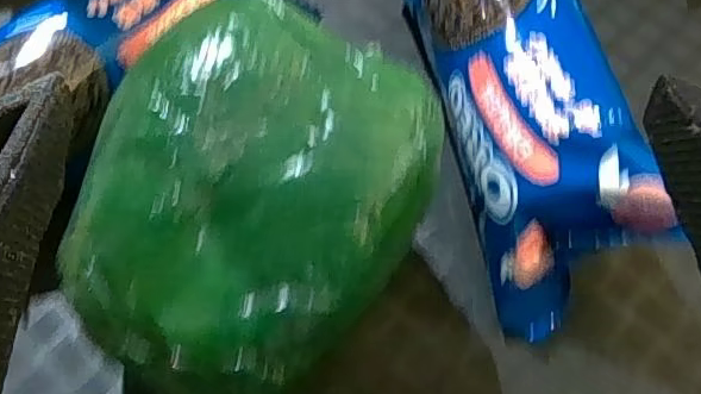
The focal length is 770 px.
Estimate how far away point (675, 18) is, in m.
0.256
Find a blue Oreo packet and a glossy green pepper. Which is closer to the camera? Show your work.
Blue Oreo packet: pixel (558, 161), depth ≈ 18.1 cm
Glossy green pepper: pixel (262, 175), depth ≈ 14.8 cm
Compare the depths: 14.8 < 18.1
Answer: glossy green pepper
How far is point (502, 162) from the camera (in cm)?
19.0
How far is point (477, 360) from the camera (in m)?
0.192
